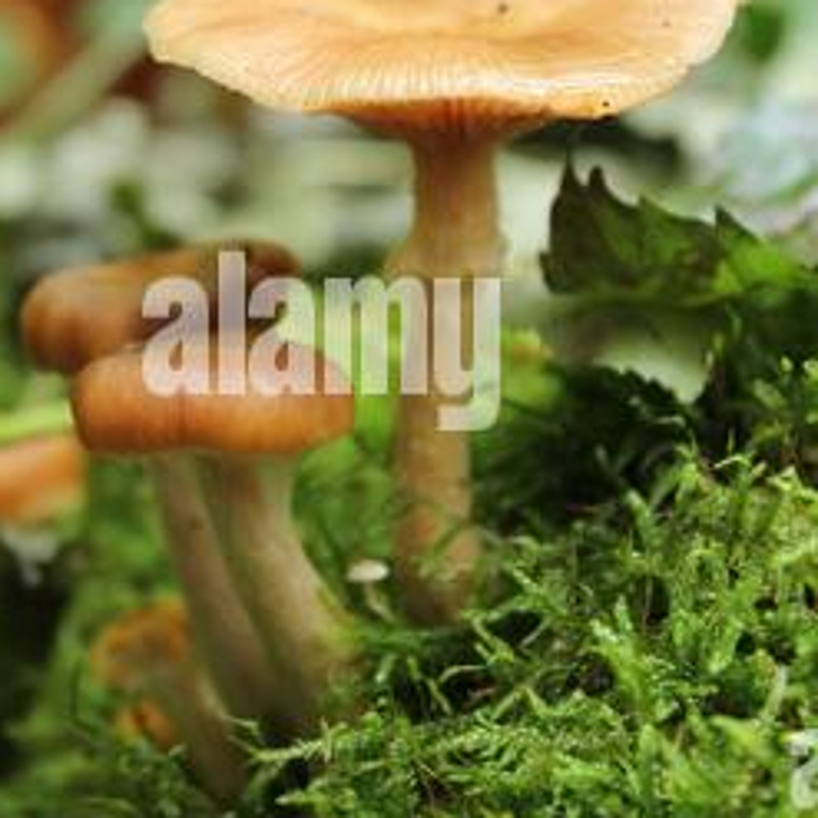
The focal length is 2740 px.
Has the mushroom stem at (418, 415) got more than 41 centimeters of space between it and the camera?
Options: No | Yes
No
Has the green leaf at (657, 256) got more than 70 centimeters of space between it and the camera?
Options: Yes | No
No
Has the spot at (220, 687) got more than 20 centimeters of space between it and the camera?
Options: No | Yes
Yes
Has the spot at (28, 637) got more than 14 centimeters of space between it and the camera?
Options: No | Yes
Yes
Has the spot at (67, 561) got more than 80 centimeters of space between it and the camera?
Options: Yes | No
No
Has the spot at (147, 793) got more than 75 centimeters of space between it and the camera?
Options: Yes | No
No
